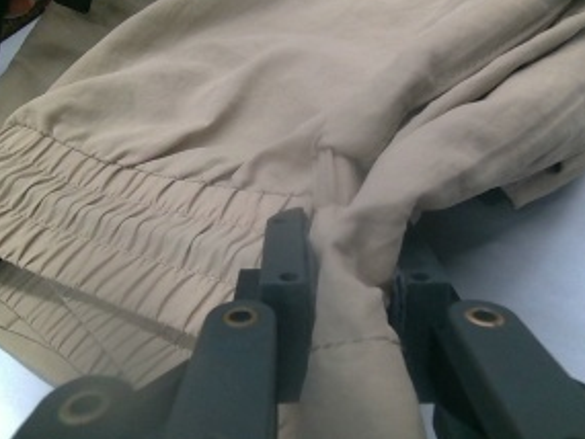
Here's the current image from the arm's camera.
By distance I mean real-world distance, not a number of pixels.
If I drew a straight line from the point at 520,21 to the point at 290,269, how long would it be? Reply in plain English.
The segment joining the point at 520,21 and the point at 290,269 has a length of 2.9 inches.
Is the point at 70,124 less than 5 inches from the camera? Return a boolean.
false
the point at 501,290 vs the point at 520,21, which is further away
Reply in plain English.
Of the point at 501,290 and the point at 520,21, the one with the larger depth is the point at 501,290.
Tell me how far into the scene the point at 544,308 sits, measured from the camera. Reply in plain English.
The estimated depth of the point at 544,308 from the camera is 4.9 inches.
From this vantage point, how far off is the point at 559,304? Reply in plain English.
Relative to the camera, the point at 559,304 sits at a depth of 4.9 inches.
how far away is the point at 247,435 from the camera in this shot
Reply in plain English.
The distance from the camera to the point at 247,435 is 1.9 inches.
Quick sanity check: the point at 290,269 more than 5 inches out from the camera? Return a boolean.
false
